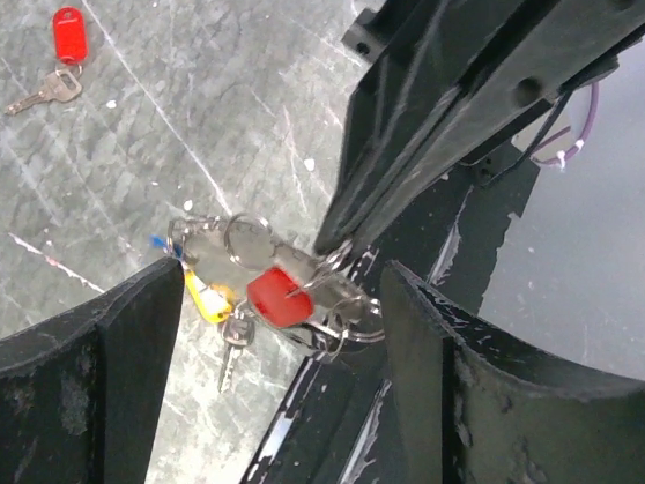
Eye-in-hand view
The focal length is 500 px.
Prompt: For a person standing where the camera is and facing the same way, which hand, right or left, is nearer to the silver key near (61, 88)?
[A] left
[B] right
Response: [A] left

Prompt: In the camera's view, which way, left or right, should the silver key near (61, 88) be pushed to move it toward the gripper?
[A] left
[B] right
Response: [B] right

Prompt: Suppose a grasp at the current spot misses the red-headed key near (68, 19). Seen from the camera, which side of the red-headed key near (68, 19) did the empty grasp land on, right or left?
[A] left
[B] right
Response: [B] right

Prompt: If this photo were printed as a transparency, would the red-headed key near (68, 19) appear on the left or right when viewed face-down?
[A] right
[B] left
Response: [A] right

